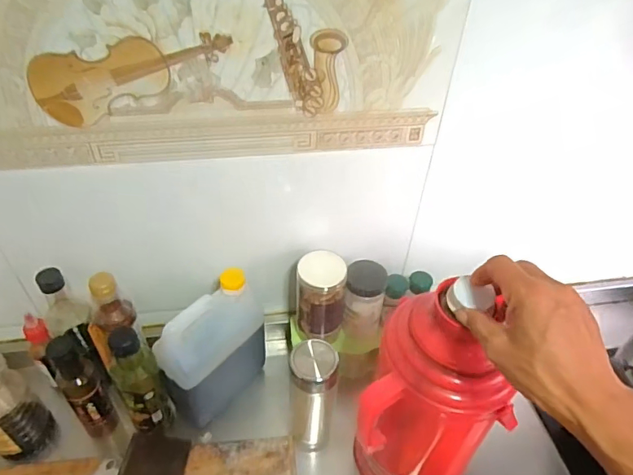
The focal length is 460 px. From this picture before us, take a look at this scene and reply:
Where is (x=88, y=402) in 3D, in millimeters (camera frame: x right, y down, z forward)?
(-331, 239, 663)

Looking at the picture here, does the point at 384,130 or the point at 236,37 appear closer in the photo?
the point at 236,37

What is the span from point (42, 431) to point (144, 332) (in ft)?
0.67

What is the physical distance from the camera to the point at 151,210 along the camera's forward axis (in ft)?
2.51

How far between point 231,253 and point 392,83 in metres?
0.42

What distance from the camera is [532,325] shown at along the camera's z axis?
0.35 m

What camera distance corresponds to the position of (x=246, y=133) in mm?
586

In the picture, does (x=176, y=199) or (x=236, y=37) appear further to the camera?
(x=176, y=199)

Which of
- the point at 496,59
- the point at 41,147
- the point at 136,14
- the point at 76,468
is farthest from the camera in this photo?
the point at 76,468

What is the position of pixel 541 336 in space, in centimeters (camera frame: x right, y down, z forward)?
(16.6, 7.3, 34.9)

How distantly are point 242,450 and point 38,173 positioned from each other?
505mm

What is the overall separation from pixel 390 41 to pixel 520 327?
337mm

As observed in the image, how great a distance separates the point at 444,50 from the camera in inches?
21.12

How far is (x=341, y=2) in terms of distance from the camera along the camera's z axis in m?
0.48

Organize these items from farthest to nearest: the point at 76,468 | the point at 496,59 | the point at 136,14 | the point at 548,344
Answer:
the point at 76,468 → the point at 496,59 → the point at 136,14 → the point at 548,344

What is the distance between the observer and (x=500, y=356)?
37.2 cm

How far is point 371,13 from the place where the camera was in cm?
49.6

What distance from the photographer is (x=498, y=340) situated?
0.38 meters

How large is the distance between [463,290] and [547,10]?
37.8cm

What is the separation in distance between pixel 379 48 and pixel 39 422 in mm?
722

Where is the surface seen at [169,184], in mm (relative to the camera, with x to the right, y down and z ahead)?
(-245, -89, 767)

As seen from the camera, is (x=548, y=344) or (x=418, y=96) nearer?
(x=548, y=344)

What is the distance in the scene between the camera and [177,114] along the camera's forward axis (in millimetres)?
549
